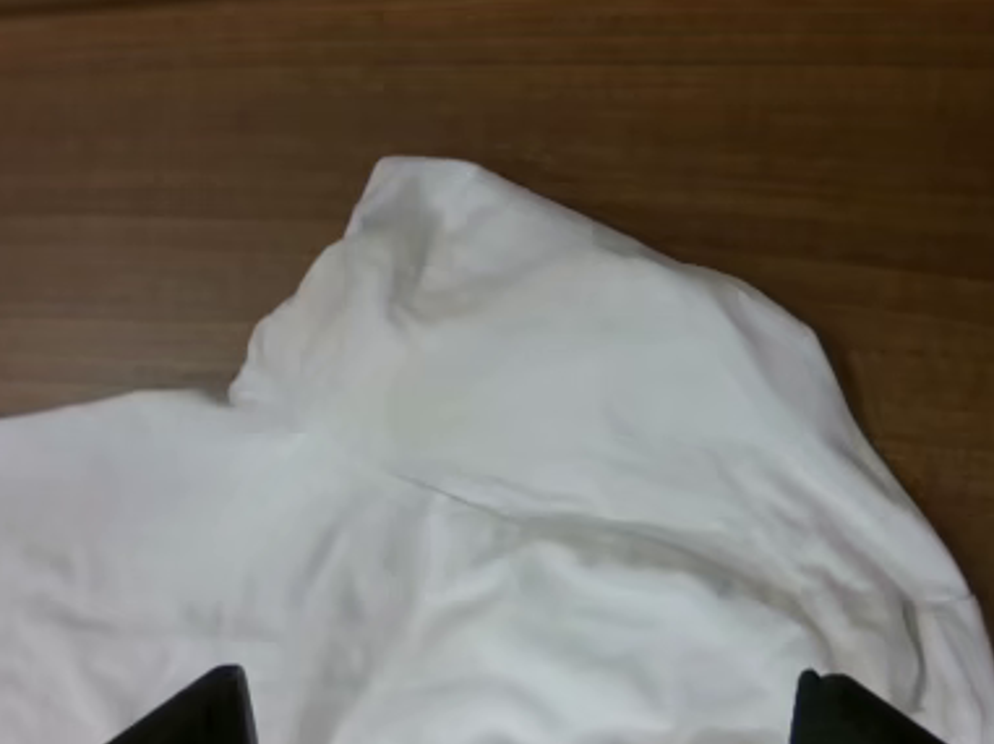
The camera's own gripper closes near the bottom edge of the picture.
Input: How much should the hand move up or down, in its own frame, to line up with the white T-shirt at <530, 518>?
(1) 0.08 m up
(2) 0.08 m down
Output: (2)
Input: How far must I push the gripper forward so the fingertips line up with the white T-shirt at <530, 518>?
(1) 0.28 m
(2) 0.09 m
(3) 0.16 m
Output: (3)
